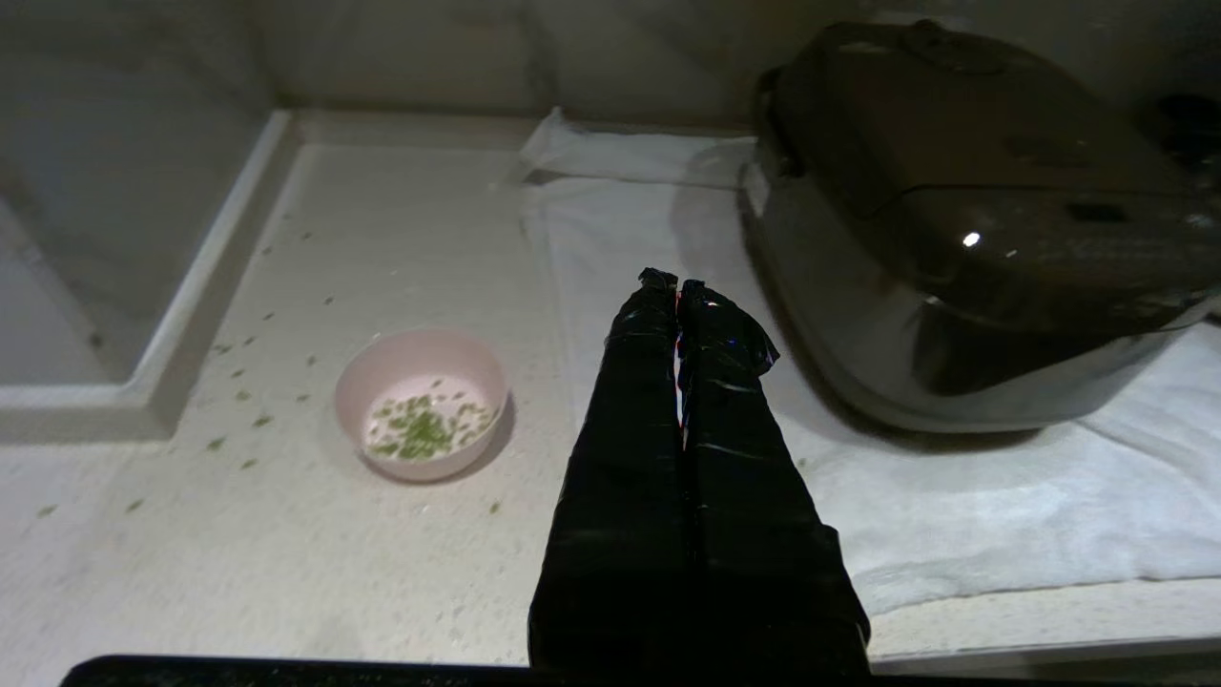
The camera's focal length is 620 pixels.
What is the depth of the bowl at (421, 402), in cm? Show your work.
Physical size ≈ 11.9 cm
Edge pixels: (360, 450), (490, 351)
Size in the image = sqrt((490 - 360)^2 + (450 - 351)^2) = 163 px
Distance from the camera = focal length * physical size / size in the image = 620 * 11.9 / 163 = 45.3 cm
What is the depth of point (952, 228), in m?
0.359
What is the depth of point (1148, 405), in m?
0.555
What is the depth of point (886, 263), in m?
0.392
